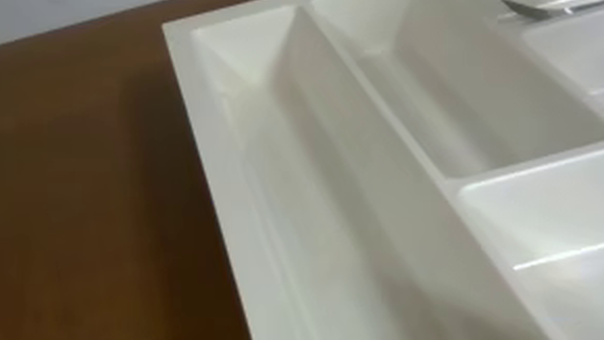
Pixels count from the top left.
Is the point at [521, 153] or is the point at [211, 1] the farther one from the camera? The point at [211, 1]
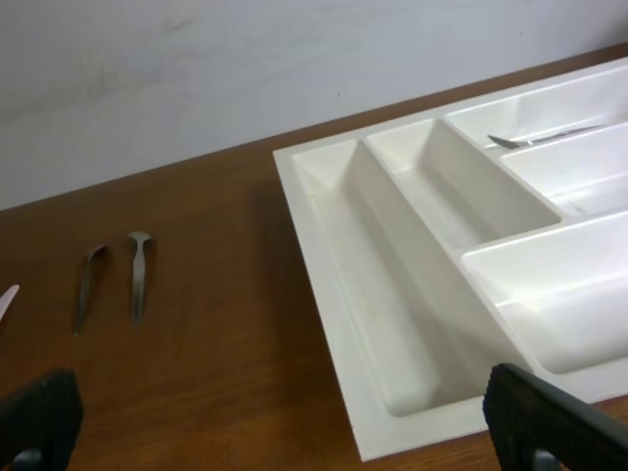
Is the point at [322, 346] or is the point at [279, 40] the farther one from the camera? The point at [279, 40]
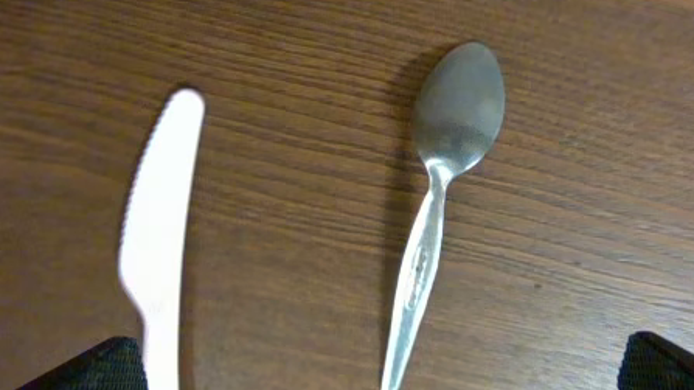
Is the point at [121, 375] or is the point at [204, 3] the farther one from the camera? The point at [204, 3]
